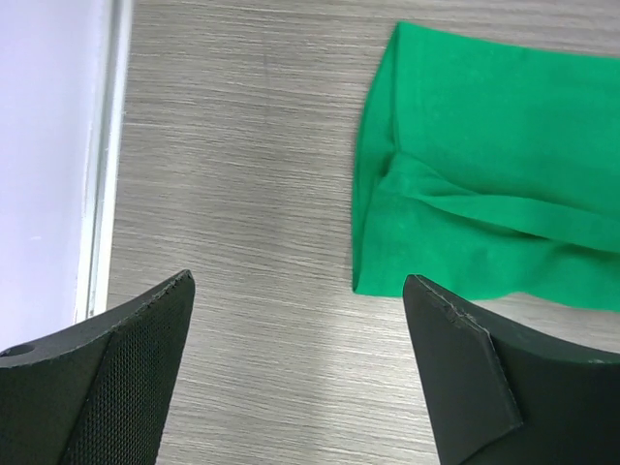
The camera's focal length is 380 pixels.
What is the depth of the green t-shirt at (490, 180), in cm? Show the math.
True size ≈ 18.6 cm
Endpoints: (483, 298), (499, 43)
Size in the image = √((499 - 483)² + (298 - 43)²) = 256 px
Depth = focal length · true size / size in the image = 380 · 18.6 / 256 = 27.6 cm
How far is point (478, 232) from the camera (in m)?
0.275
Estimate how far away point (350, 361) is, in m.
0.300
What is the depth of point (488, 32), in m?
0.279
